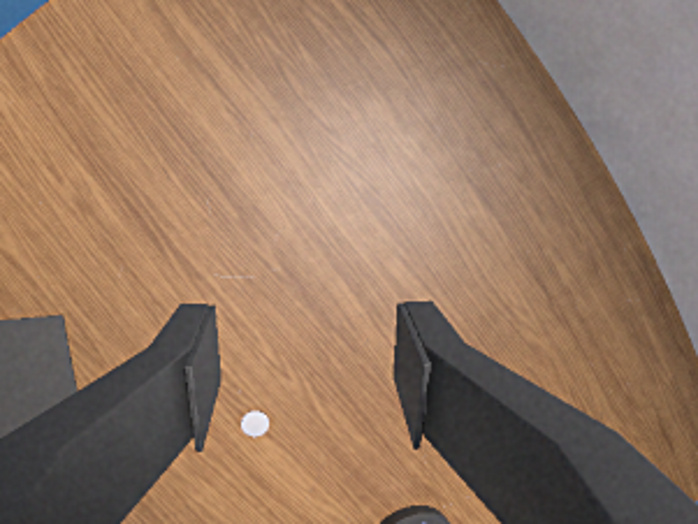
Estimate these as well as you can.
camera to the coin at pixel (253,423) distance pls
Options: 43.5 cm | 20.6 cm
43.5 cm
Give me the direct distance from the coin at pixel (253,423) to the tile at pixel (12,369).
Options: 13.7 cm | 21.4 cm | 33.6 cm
21.4 cm
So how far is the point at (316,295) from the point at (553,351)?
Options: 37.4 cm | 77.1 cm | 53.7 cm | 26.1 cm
26.1 cm
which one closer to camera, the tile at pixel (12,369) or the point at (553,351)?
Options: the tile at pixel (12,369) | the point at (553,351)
the tile at pixel (12,369)
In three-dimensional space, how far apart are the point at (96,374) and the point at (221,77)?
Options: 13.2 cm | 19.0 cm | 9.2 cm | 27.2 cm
27.2 cm
